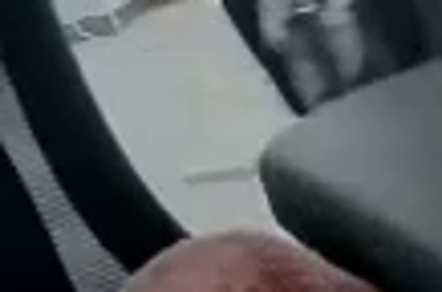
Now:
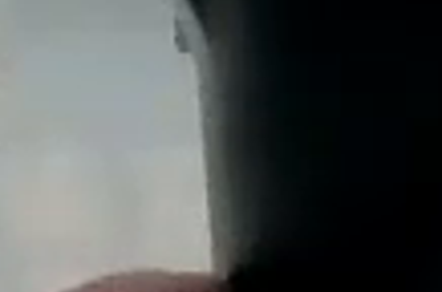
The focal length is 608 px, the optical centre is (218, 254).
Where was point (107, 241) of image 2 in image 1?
hidden
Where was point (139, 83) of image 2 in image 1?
hidden
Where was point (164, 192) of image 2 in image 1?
hidden
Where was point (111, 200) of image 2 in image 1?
hidden
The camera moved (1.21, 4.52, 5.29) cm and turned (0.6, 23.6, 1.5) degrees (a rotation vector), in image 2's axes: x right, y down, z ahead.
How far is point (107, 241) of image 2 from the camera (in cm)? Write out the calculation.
Match in image 1: hidden, so can't triangulate
Estimated depth ≈ 100.7 cm
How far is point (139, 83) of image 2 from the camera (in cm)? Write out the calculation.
Match in image 1: hidden, so can't triangulate
Estimated depth ≈ 145.1 cm
